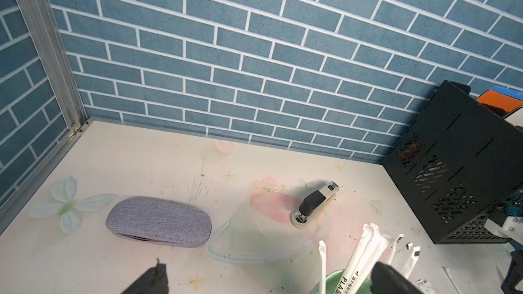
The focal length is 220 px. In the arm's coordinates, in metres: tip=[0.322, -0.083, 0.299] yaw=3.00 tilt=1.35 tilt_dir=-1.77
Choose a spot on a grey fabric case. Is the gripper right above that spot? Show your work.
Grey fabric case: at (149, 220)
Going straight down, the gripper lands: below the picture
Gap right in the picture ≈ -0.128 m
Gap up in the picture ≈ 0.158 m
Picture right, in the arm's axes = (cos(yaw), sin(yaw)) = (cos(3.00), sin(3.00)) = (-0.990, 0.141)
Picture up, in the arm's axes = (-sin(yaw), cos(yaw)) = (-0.141, -0.990)
Move = gap right × picture right + gap up × picture up = -0.128 × (-0.990, 0.141) + 0.158 × (-0.141, -0.990) = (0.104, -0.174) m
New position = tip + move = (0.322, -0.083) + (0.104, -0.174) = (0.426, -0.257) m
Length of the move = √(0.104² + (-0.174)²) = 0.203 m
Lined up (within 0.02 m)? 0.203 ≥ 0.02, so no
